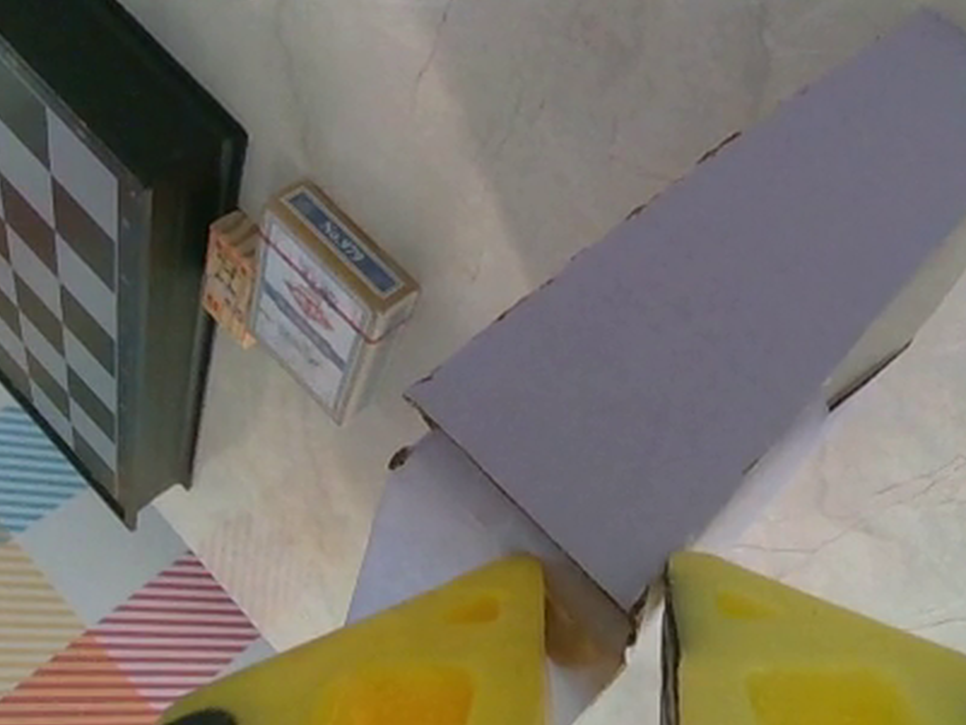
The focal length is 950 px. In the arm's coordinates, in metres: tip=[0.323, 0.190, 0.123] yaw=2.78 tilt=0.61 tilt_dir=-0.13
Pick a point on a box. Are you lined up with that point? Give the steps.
Box: pixel (331, 297)
Spot straight below the gripper: (611, 603)
Offset right in the image ≈ -0.177 m
Offset up in the image ≈ -0.099 m (measured parallel to the ground, though from here the point appears above the landing spot)
Image right, in the arm's axes = (cos(yaw), sin(yaw)) = (cos(2.78), sin(2.78)) = (-0.935, 0.354)
Image up, in the arm's axes = (-sin(yaw), cos(yaw)) = (-0.354, -0.935)
Move = offset right × image right + offset up × image up = -0.177 × (-0.935, 0.354) + (-0.099) × (-0.354, -0.935) = (0.201, 0.030) m
Goal = tip + move = (0.323, 0.190) + (0.201, 0.030) = (0.524, 0.220) m
Length of the move = √(0.201² + 0.030²) = 0.203 m
Lined up (within 0.02 m)? 0.203 ≥ 0.02, so no
